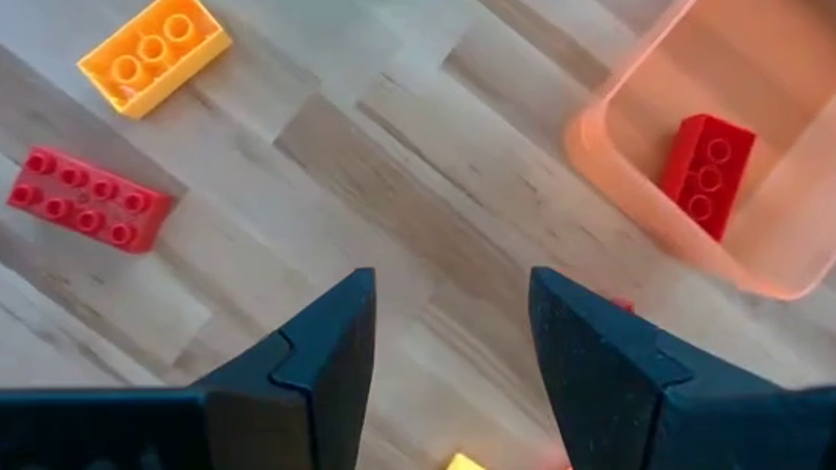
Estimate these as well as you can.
If this photo were printed mirror-reversed across a two-page spread, which page would the red brick at pixel (708,170) be on, left or right?
left
Of the two upright gridlines in a rule-of-thirds overlay, which one, right or left, is more distant from the red brick at pixel (708,170)?
left
To shove the orange bin at pixel (769,109) toward the middle of the image, which side of it do you press on, right or left?
right
